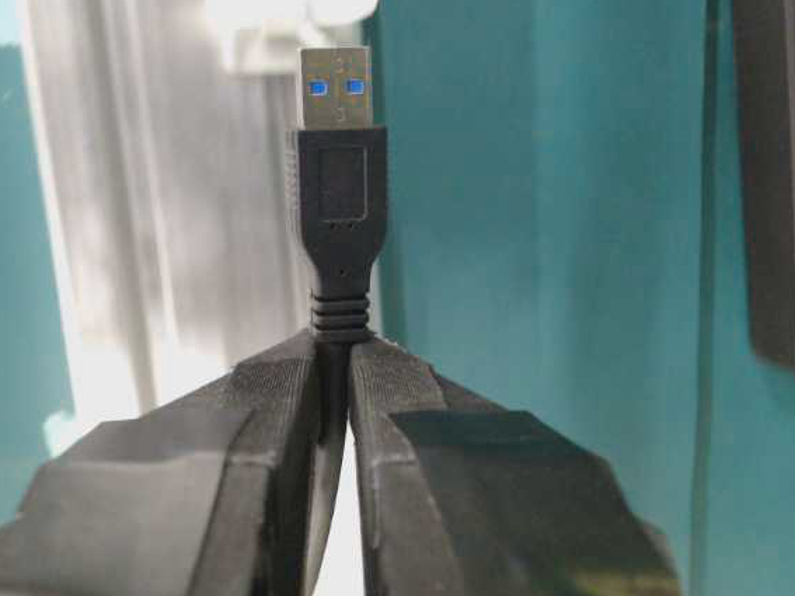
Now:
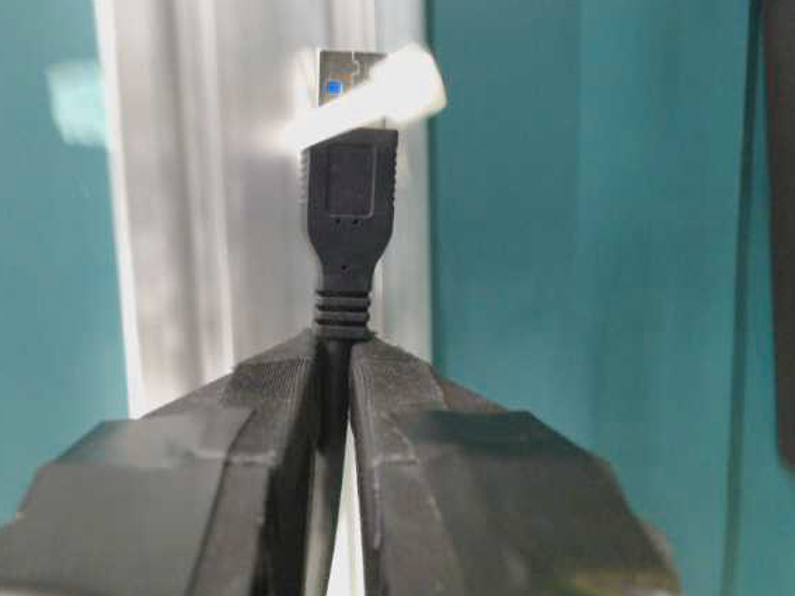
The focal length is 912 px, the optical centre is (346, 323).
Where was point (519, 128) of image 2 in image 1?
[466, 13]
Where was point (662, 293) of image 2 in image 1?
[625, 184]
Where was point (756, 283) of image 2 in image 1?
[723, 169]
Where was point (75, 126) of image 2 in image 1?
out of view
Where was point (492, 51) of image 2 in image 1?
out of view
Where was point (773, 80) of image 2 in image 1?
out of view
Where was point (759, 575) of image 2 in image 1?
[732, 469]
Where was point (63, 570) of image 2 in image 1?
on the gripper
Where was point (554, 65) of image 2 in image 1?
out of view
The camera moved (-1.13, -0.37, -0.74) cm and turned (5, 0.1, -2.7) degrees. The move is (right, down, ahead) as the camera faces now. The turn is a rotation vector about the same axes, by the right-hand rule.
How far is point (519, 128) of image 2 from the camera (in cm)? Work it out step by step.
In image 1: (466, 13)
Lens distortion: small
Without the rotation = (466, 13) rotated by (-5, -0.1, 2.7) degrees = (474, 105)
Shift in x = 474 - 519 = -45 px
Pixels from centre = 474 - 346 = 128 px
Depth = (focal length × move right - pixels from centre × move ahead) / shift = (912 × (-1.13) - 128 × (-0.74)) / (-45) = (-1030.56 - (-94.72)) / (-45) = -935.84 / (-45) = 20.8 cm
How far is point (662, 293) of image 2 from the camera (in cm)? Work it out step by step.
In image 1: (625, 184)
Lens distortion: small
Without the rotation = (625, 184) rotated by (-5, -0.1, 2.7) degrees = (625, 278)
Shift in x = 625 - 662 = -37 px
Pixels from centre = 625 - 346 = 279 px
Depth = (focal length × move right - pixels from centre × move ahead) / shift = (912 × (-1.13) - 279 × (-0.74)) / (-37) = (-1030.56 - (-206.46)) / (-37) = -824.1 / (-37) = 22.3 cm
